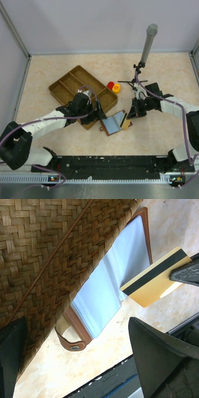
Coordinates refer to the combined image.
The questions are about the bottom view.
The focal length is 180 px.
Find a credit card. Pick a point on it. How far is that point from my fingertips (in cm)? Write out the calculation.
Where the fingertips would meet: pixel (77, 321), depth ≈ 14.9 cm
Credit card: pixel (147, 284), depth ≈ 23.1 cm
Ahead = object depth - fingertip depth = 23.1 - 14.9 = 8.2 cm
Right of the fingertips ≈ 9.1 cm
Down from the fingertips ≈ -3.8 cm
Total distance = √(ahead² + right² + down²) = √(8.2² + 9.1² + (-3.8)²) = 12.8 cm
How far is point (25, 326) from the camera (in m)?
0.142
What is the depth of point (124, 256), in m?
0.225
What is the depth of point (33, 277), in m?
0.173
